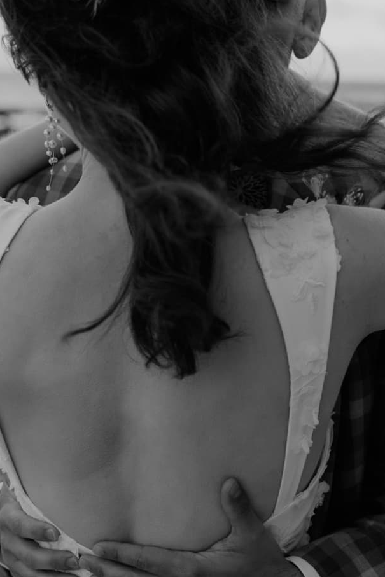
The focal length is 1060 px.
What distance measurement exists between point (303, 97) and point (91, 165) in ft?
1.14

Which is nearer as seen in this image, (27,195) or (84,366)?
(84,366)

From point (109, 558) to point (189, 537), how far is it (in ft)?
0.38

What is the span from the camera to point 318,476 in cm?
158

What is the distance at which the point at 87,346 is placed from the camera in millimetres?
1373

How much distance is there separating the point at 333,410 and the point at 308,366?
0.29 metres

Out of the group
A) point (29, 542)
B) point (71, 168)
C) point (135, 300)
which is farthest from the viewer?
point (71, 168)

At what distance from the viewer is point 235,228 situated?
1390 mm

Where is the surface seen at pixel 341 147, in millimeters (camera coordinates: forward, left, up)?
(1473, -205, 192)

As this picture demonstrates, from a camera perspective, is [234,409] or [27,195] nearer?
[234,409]

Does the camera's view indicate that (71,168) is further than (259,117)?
Yes

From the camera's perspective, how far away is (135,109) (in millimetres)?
1312

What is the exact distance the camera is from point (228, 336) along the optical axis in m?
1.36

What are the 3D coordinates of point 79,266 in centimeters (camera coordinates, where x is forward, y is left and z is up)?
(136, 14, 3)

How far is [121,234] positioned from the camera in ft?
4.46

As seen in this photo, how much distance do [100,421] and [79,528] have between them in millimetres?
217

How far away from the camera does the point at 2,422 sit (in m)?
1.50

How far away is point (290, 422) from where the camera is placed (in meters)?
1.43

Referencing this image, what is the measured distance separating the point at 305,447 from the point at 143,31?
59 centimetres

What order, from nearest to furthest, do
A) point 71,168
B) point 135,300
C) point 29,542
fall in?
point 135,300 → point 29,542 → point 71,168

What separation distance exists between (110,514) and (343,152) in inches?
23.8

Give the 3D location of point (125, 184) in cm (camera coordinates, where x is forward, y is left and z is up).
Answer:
(129, 8, 12)

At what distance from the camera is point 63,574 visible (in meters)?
1.59
